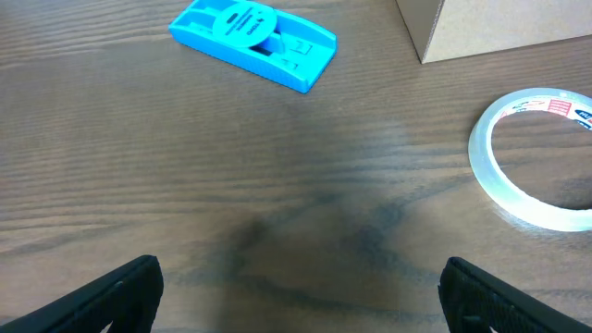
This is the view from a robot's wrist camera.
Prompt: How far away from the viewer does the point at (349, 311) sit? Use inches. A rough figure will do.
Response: 7in

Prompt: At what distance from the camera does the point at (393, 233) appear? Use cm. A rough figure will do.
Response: 18cm

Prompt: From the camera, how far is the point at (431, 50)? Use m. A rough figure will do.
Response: 0.22m

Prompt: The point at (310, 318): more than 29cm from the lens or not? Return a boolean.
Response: false

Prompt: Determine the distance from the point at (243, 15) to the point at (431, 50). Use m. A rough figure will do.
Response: 0.15m

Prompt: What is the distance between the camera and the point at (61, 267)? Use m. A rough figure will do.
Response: 0.20m

